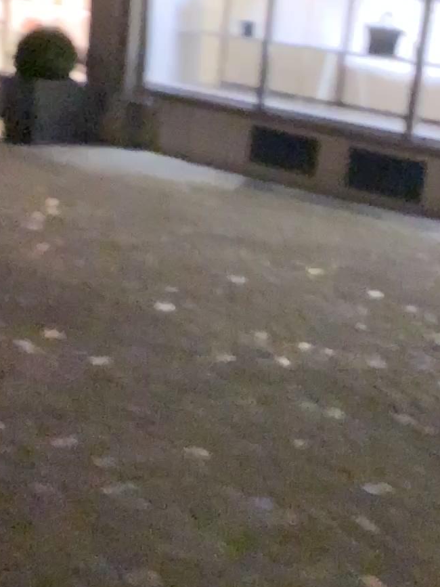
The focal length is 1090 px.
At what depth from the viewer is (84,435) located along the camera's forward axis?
11.8 feet

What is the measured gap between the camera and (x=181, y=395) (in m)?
4.01

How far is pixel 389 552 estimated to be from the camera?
2.92 metres

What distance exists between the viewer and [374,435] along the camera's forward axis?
12.3 feet

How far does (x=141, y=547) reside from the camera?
2855mm

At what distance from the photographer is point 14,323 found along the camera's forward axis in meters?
4.69
